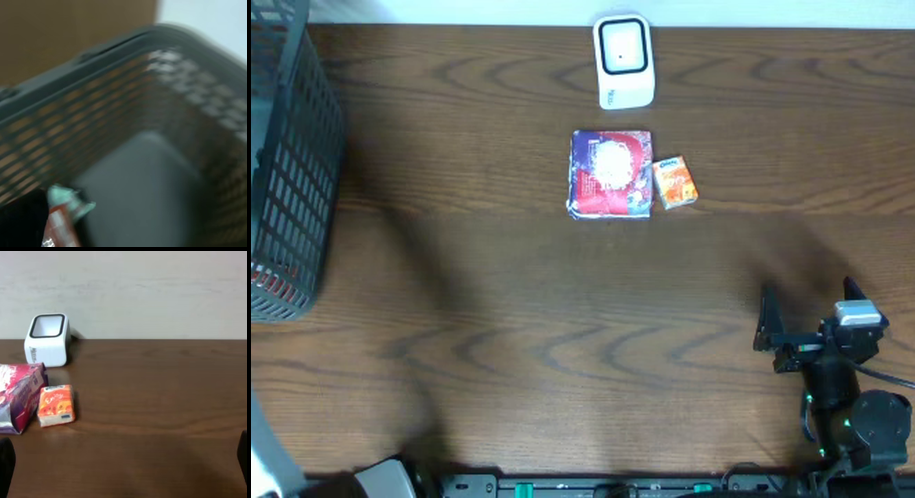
Which direction, up or down in its own view, must the hand go to point right at the packet seen at <65, 213>?
Down
What is the remaining forward travel for the fingers to reach the packet seen at <65, 213>?
7.5 in
On which side, left or right, of the fingers is the packet seen at <65, 213>?
Left
